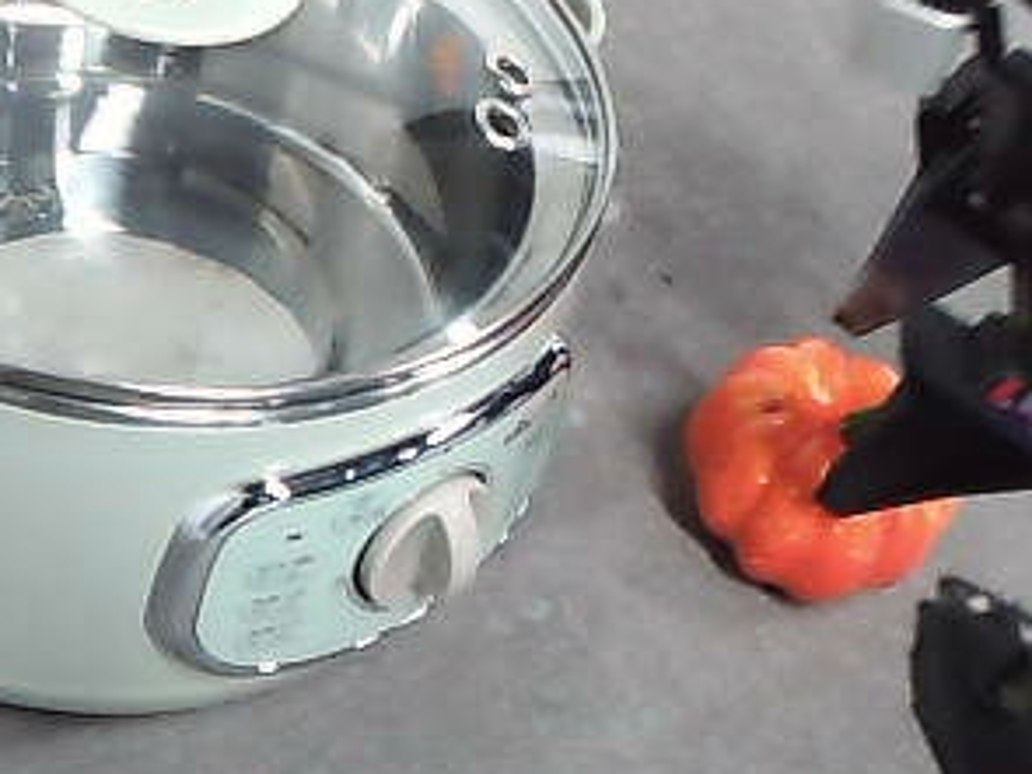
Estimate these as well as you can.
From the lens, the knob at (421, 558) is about 385 mm away.
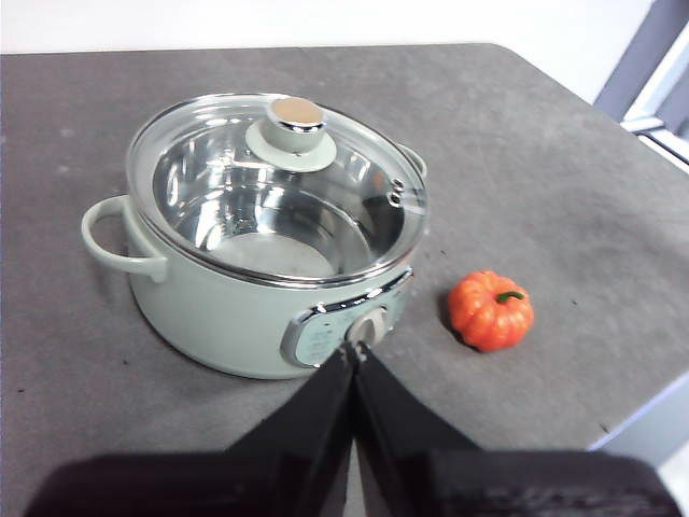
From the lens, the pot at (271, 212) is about 518 mm away.
